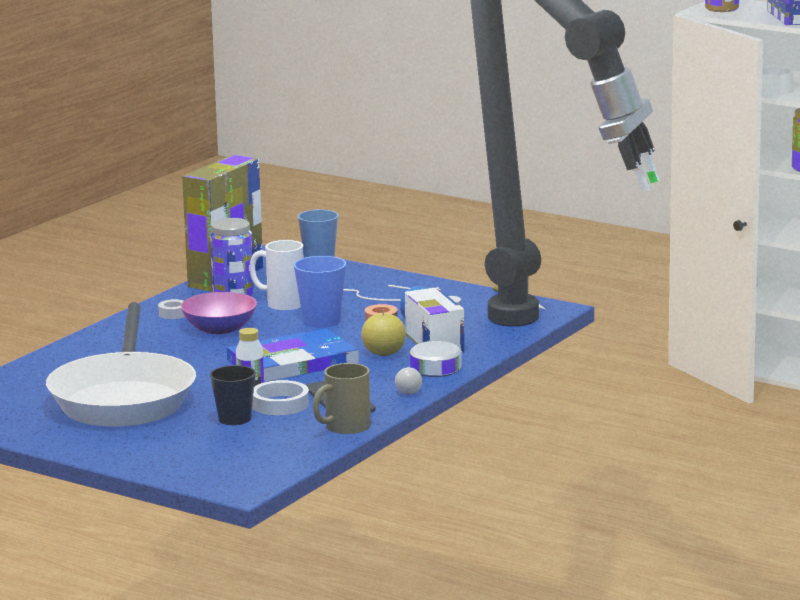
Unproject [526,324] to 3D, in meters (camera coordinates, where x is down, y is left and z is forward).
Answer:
(0.043, -0.220, 4.461)

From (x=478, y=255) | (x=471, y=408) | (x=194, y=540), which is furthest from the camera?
(x=478, y=255)

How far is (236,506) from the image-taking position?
12.318 ft

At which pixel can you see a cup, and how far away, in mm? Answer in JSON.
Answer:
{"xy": [318, 232], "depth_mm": 4735}

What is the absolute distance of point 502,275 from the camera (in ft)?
14.560

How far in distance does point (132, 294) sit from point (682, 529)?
209.3 cm

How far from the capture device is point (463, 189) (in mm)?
7806

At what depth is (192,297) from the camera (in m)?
4.503

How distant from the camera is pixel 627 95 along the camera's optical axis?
4163 millimetres

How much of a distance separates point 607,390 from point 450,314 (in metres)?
2.019

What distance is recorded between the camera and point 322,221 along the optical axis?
4727 millimetres

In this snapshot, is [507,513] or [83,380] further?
[507,513]

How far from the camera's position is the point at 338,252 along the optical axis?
7.339 m

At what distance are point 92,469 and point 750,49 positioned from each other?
99.14 inches

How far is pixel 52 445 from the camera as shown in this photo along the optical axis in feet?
13.090

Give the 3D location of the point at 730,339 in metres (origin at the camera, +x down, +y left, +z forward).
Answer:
(0.095, -0.795, 6.183)

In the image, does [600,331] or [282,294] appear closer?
[282,294]

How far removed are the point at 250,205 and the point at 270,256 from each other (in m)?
0.207

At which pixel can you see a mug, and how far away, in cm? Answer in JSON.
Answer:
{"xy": [345, 399], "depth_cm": 399.0}
